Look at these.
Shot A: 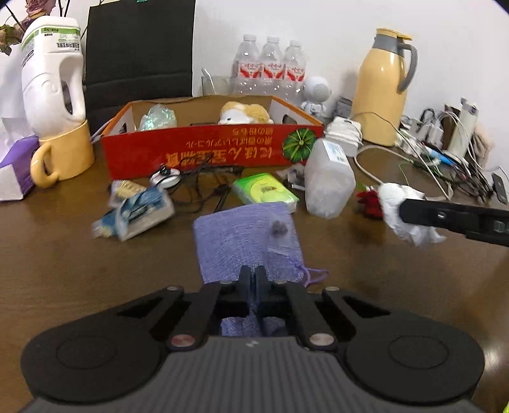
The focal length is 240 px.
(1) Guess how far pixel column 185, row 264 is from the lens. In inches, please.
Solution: The camera depth at pixel column 185, row 264 is 8.0 inches.
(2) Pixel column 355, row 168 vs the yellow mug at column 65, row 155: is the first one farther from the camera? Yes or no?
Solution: yes
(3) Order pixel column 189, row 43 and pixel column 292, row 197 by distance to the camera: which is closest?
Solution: Between pixel column 189, row 43 and pixel column 292, row 197, the one closer to the camera is pixel column 292, row 197.
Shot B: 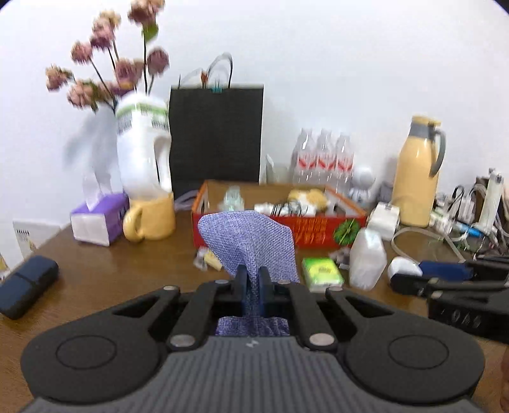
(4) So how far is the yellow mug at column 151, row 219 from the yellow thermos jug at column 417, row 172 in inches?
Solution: Taking depth into account, the yellow mug at column 151, row 219 and the yellow thermos jug at column 417, row 172 are 26.4 inches apart.
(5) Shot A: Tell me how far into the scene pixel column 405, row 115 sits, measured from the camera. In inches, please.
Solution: Pixel column 405, row 115 has a depth from the camera of 29.0 inches.
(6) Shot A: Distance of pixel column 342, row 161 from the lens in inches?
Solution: Looking through the camera, pixel column 342, row 161 is about 9.8 inches away.
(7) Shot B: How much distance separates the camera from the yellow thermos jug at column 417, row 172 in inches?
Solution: From where the picture was taken, the yellow thermos jug at column 417, row 172 is about 21.2 inches away.
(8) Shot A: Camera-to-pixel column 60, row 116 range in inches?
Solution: The camera sees pixel column 60, row 116 at a depth of 9.5 inches.
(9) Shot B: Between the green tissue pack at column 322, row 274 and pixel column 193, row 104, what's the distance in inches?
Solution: The green tissue pack at column 322, row 274 and pixel column 193, row 104 sit about 20.1 inches from each other.
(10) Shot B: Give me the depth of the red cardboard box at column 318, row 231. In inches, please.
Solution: The camera sees the red cardboard box at column 318, row 231 at a depth of 16.8 inches.
